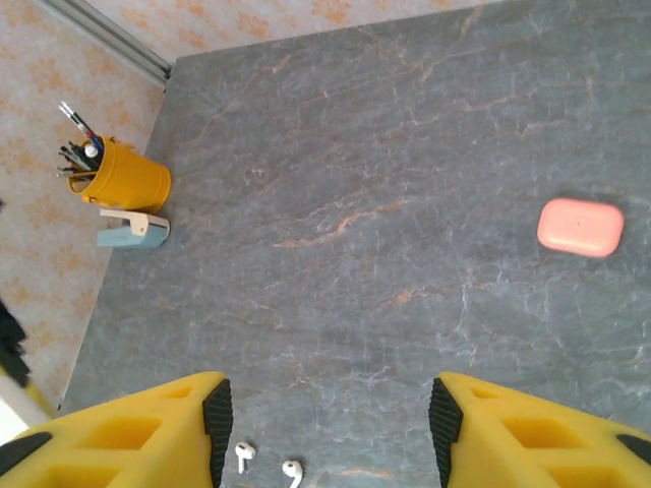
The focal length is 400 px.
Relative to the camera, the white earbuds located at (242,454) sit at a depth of 445 millimeters.
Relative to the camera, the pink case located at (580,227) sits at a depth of 327 millimeters.
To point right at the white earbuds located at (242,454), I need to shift 98 millimeters left and 339 millimeters down.
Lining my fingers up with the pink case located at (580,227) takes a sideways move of 207 millimeters right.
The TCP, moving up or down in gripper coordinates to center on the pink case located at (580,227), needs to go 61 millimeters down.
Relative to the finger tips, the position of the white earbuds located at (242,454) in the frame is lower.
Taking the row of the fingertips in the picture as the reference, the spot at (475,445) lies below it.
